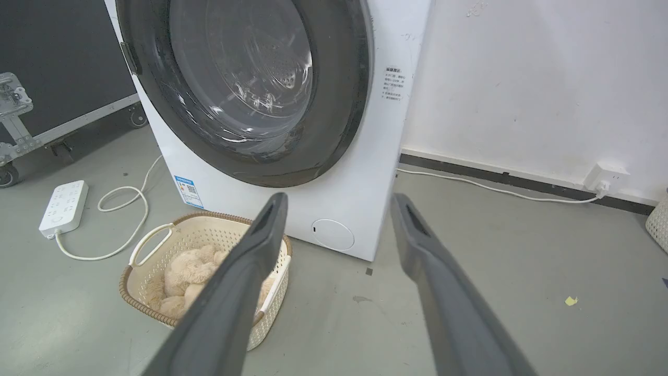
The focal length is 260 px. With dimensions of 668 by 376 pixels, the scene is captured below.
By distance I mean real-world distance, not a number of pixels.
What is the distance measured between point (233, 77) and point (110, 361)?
629mm

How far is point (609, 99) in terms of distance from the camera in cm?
71.7

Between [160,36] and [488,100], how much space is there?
35.85 inches

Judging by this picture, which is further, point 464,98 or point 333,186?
point 464,98

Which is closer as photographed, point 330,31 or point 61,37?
point 330,31

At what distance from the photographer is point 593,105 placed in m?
0.740

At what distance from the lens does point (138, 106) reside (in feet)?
4.026

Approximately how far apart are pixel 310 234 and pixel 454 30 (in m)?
0.731

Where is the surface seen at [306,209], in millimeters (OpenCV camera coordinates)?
(-66, 58, 619)

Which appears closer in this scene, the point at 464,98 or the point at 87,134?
the point at 464,98

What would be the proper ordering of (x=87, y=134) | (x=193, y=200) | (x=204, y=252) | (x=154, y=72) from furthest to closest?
(x=87, y=134) → (x=193, y=200) → (x=204, y=252) → (x=154, y=72)

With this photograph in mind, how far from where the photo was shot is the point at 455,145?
95.7cm

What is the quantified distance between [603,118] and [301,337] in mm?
1062

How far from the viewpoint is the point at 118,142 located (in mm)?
1162

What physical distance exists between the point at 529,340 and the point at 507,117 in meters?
0.657

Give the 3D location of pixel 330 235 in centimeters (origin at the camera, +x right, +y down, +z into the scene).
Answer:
(-0.8, 12.7, 64.7)

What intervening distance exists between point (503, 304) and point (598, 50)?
2.405ft

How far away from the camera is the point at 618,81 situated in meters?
0.685

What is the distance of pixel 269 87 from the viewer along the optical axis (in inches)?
20.11

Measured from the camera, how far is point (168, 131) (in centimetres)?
62.5

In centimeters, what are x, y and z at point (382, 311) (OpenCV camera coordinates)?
(11.5, 29.5, 59.4)

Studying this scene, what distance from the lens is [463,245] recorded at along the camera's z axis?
0.749 meters

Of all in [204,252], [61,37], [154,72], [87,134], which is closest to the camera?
[154,72]
